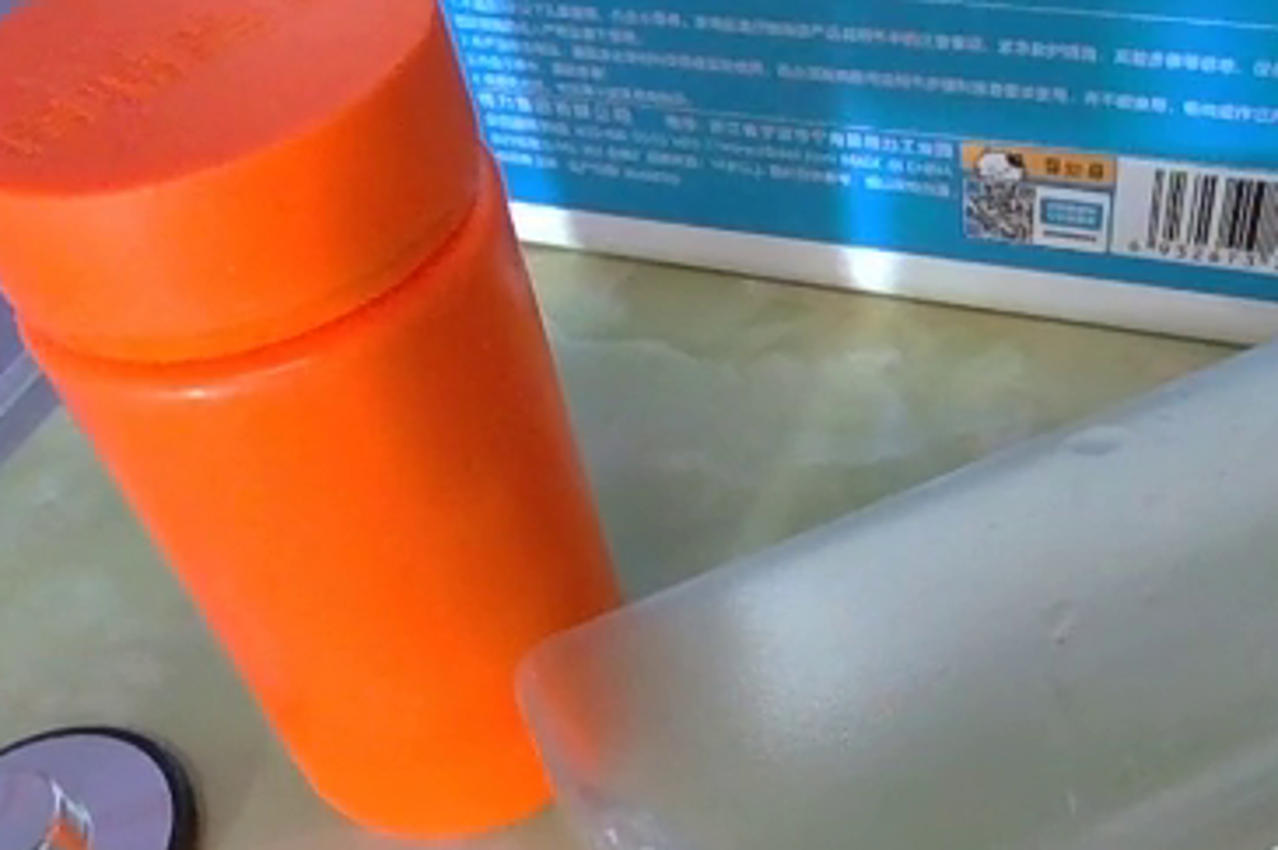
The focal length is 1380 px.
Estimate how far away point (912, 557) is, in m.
0.153
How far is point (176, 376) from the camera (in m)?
0.132
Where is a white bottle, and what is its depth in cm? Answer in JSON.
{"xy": [950, 788], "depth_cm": 13.1}
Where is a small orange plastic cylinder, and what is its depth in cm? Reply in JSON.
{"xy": [218, 176], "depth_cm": 11.9}
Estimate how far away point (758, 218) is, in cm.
25.6
